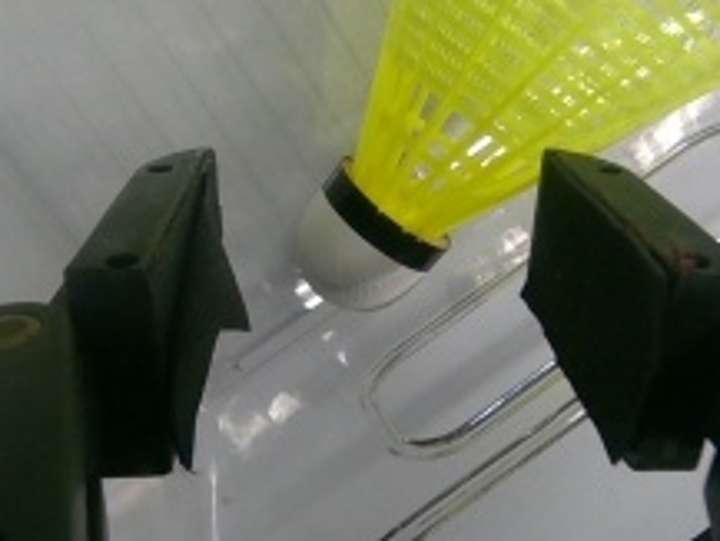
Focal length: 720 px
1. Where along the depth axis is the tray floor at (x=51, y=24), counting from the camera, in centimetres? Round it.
Approximately 13 centimetres
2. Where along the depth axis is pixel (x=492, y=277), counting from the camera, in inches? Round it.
Approximately 7 inches
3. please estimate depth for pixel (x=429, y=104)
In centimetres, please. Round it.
Approximately 12 centimetres
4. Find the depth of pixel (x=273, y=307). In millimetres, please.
Approximately 160 millimetres
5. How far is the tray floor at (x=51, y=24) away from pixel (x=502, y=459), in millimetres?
Approximately 145 millimetres
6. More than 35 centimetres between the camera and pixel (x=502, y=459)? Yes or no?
No
